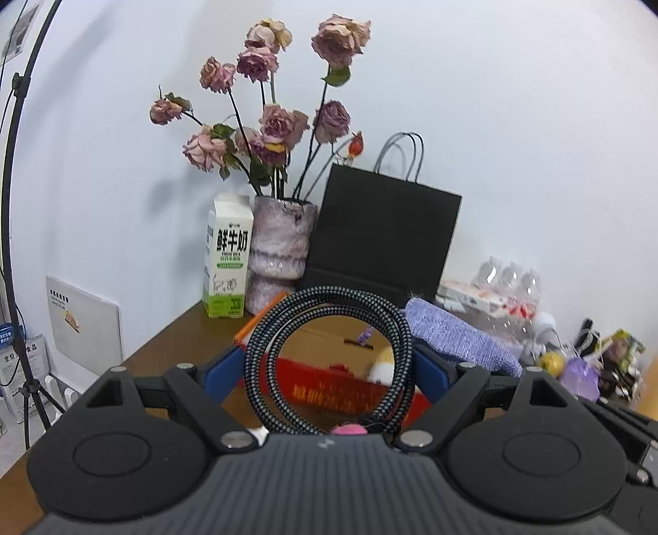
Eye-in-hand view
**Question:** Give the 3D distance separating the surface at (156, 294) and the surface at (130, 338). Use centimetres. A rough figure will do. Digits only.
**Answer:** 21

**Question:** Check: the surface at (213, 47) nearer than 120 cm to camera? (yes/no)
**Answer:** yes

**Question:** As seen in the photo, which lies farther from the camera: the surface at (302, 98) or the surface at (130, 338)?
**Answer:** surface at (130, 338)

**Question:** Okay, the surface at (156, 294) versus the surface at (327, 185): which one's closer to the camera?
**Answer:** surface at (327, 185)

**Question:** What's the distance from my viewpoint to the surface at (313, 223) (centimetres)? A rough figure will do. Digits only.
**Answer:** 58

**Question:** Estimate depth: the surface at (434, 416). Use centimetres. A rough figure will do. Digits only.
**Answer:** 7

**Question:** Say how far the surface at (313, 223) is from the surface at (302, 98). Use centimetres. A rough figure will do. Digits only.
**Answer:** 30

